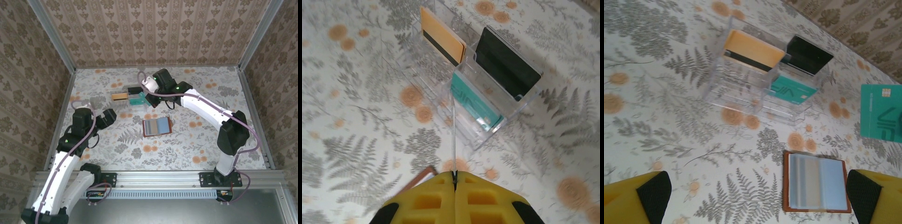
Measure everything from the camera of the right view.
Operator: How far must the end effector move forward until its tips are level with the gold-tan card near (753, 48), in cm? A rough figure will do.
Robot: 23
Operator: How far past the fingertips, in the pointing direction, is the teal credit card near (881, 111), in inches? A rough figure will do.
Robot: 5
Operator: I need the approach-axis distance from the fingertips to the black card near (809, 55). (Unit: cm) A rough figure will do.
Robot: 26
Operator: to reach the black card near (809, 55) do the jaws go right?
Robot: Yes.
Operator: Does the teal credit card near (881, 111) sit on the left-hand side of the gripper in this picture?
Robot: No.
